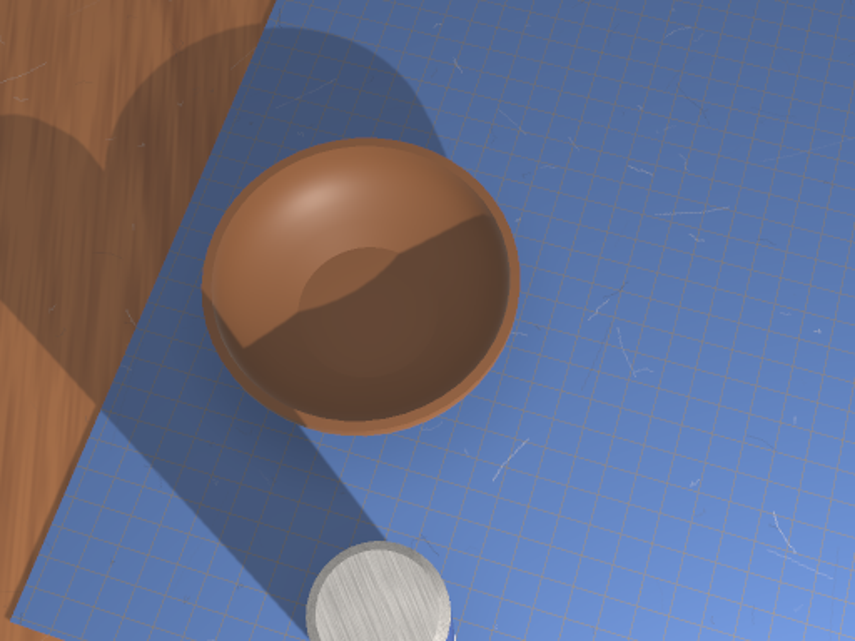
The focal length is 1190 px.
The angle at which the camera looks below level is 68°.
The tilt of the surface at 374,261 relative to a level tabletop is 0°.
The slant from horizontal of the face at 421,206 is 42°.
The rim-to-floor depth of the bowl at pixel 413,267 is 44 mm.
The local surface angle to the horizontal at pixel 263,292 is 34°.
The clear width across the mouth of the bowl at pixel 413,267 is 145 mm.
